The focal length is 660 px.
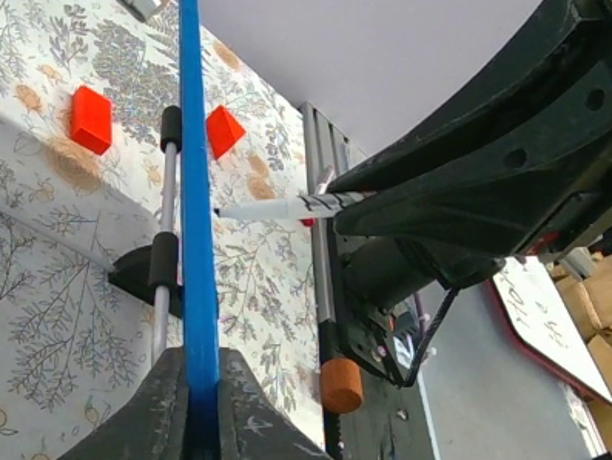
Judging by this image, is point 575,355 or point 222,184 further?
point 575,355

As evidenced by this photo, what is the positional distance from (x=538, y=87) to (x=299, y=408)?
10.83 inches

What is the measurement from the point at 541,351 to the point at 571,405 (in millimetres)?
94

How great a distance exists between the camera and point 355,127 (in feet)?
2.922

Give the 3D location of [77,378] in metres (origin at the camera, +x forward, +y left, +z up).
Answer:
(0.321, 0.116, -0.076)

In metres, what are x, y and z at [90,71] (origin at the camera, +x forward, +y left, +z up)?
(0.510, 0.169, 0.124)

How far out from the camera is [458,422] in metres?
0.635

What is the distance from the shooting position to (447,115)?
280 mm

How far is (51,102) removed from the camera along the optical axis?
1.466ft

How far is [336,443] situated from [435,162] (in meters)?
0.251

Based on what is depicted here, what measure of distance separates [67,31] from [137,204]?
0.171 m

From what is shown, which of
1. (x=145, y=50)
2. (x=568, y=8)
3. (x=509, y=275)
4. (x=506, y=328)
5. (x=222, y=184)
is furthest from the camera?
(x=509, y=275)

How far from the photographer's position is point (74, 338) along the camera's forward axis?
336 mm

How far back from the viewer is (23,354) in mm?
304

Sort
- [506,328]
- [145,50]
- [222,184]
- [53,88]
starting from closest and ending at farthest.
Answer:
[53,88] → [222,184] → [145,50] → [506,328]

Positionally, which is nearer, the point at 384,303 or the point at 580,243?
the point at 580,243

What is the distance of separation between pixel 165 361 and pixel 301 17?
28.18 inches

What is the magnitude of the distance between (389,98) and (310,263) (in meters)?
0.339

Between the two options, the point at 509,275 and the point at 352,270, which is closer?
the point at 352,270

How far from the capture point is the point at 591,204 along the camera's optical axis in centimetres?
27.8

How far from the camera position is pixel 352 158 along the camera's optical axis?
2.822 ft

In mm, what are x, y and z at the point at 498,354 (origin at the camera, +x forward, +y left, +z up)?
(842, -233, -153)

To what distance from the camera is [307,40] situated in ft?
2.646
